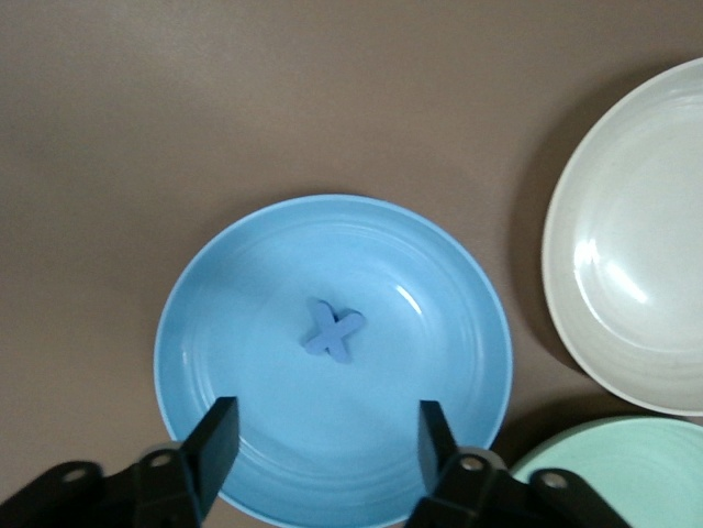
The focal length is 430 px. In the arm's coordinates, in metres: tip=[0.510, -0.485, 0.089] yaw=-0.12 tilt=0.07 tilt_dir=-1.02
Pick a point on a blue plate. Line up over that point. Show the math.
Blue plate: at (333, 310)
Where the gripper would land: (331, 352)
Gap right in the image ≈ 0.002 m
Gap up in the image ≈ 0.025 m
Image right, in the arm's axes = (cos(yaw), sin(yaw)) = (cos(-0.12), sin(-0.12)) = (0.993, -0.120)
Image up, in the arm's axes = (-sin(yaw), cos(yaw)) = (0.120, 0.993)
Move = gap right × image right + gap up × image up = 0.002 × (0.993, -0.120) + 0.025 × (0.120, 0.993) = (0.005, 0.025) m
Goal = tip + move = (0.510, -0.485) + (0.005, 0.025) = (0.515, -0.460) m
Distance to move = √(0.005² + 0.025²) = 0.025 m
Already lined up (within 0.02 m)? 0.025 ≥ 0.02, so no
